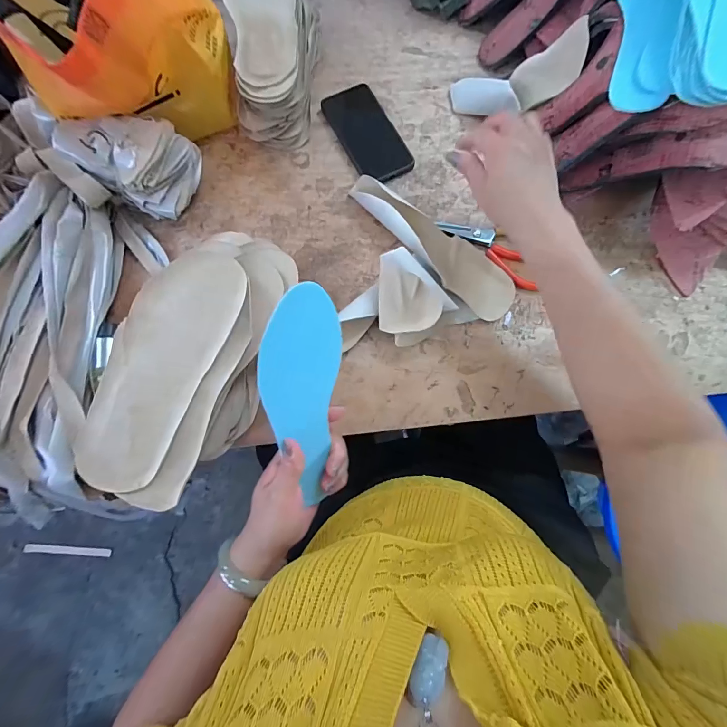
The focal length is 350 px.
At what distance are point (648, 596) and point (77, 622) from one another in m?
1.423

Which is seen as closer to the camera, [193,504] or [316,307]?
[316,307]

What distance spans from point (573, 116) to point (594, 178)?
83 mm

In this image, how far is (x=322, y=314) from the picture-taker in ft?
0.937

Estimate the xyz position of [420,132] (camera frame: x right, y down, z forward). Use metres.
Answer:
(0.085, -0.344, 0.511)

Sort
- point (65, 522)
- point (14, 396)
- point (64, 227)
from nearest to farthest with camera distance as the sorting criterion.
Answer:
point (14, 396) < point (64, 227) < point (65, 522)

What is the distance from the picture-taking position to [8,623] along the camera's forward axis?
3.493 feet

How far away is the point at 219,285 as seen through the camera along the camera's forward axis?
36.8 cm

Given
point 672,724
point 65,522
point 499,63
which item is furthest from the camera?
point 65,522

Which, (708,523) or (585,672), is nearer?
(585,672)

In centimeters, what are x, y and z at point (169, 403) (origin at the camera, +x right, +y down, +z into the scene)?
(-18.7, 3.8, 34.3)

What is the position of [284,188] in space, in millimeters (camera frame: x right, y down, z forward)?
(-111, -249, 495)

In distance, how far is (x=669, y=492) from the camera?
0.264m

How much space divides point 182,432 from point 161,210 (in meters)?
0.296

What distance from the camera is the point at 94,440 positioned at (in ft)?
1.063

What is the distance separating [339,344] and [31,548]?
52.72 inches

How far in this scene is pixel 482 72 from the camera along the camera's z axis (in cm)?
53.2

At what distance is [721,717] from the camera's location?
150 millimetres

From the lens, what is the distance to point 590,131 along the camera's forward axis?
0.382 m

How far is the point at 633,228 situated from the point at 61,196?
738mm

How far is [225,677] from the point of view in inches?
8.80

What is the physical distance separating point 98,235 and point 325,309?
365 mm

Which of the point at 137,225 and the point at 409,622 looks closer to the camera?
the point at 409,622
